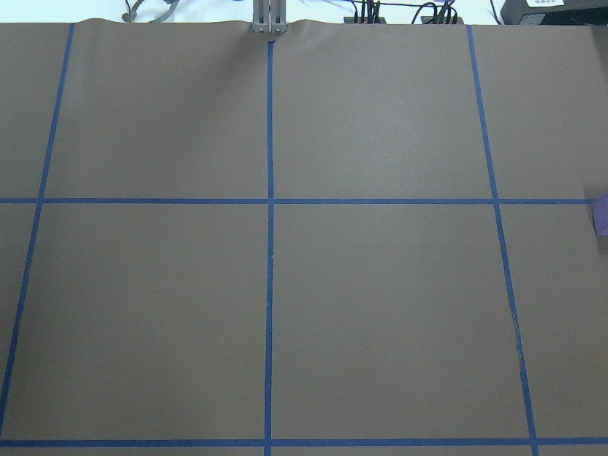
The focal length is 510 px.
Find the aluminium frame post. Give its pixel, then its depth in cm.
(269, 17), 98.6 cm
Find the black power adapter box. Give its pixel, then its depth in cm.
(514, 12), 114.1 cm
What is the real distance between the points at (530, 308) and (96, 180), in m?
0.77
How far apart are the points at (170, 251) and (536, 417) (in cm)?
63.5
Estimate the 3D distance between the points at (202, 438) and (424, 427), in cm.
33.4
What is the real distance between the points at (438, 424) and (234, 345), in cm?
33.5
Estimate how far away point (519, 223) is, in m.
0.89
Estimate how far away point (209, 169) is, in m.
0.93
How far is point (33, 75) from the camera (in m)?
0.99
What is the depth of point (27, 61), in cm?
100.1
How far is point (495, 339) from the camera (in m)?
0.82
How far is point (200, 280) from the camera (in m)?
0.85
